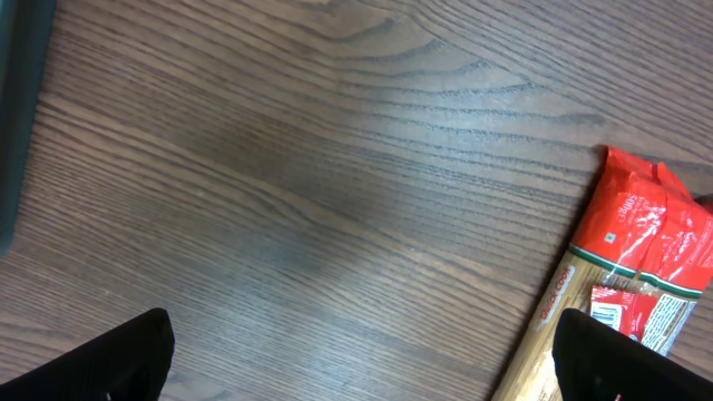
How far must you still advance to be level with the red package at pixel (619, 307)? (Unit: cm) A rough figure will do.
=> 9 centimeters
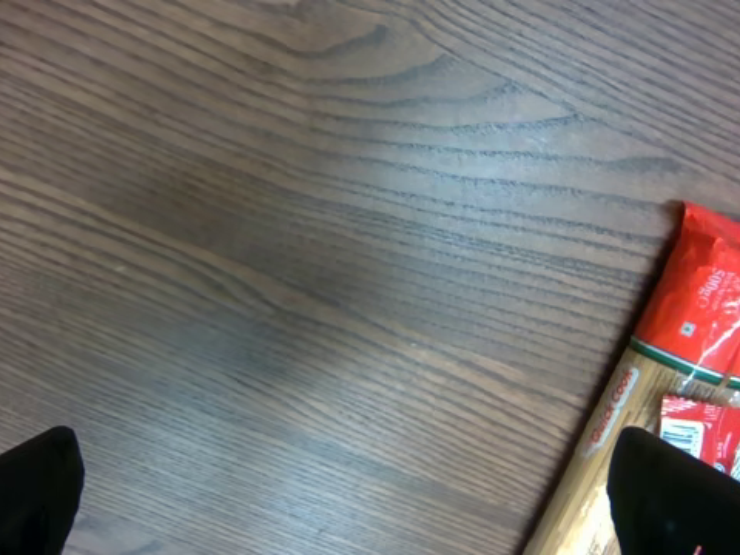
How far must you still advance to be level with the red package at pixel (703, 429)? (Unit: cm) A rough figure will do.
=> 9 centimeters
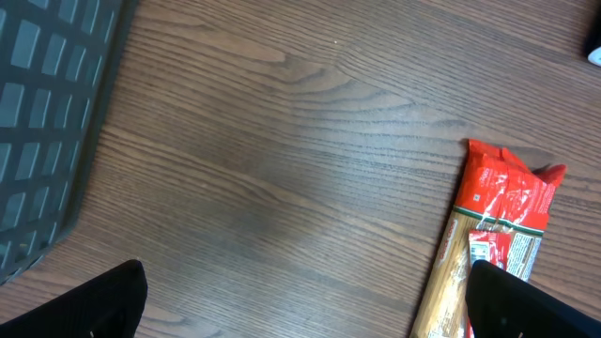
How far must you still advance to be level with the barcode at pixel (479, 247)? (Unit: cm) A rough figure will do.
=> 14 centimeters
